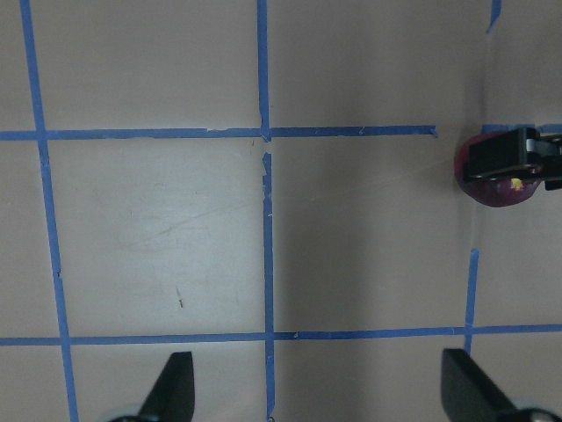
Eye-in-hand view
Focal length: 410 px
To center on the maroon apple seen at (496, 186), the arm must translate right.
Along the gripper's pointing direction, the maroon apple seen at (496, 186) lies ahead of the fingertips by 9 in.
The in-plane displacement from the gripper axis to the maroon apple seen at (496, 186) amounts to 8 in to the right and 2 in up.
